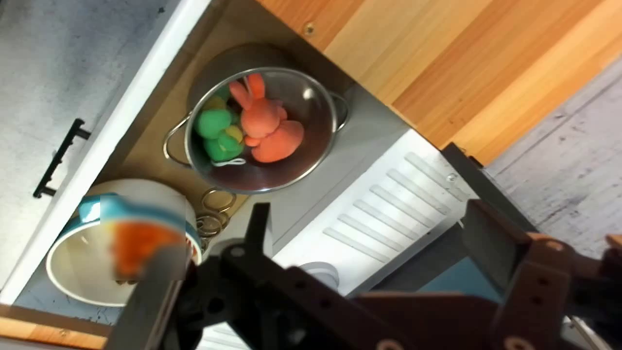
quick check: the surface at (491, 126) or the surface at (78, 246) closer to cam?
Answer:
The surface at (491, 126).
How far off is the surface at (440, 299) from whoever took this picture? Report lengths in m. A rough figure will do.
Answer:
Approx. 0.09 m.
Which one is more distant from the lens: the surface at (263, 82) or the surface at (46, 144)?
Answer:
The surface at (46, 144).
distance from camera to the surface at (33, 39)? Report lengths in m. A rough figure will do.
Answer:
Approx. 0.72 m.
Could you estimate how far the surface at (62, 97) is from the camera? Report lengths in m. A rough figure will do.
Answer:
Approx. 0.79 m.
Determine the distance from the surface at (46, 144) to the surface at (263, 82). Report lengths in m. A rough figure will do.
Answer:
Approx. 0.81 m.
How distant is the surface at (78, 246) from the surface at (491, 126)? Report lengths in m. A rough figure will do.
Answer:
Approx. 0.37 m.
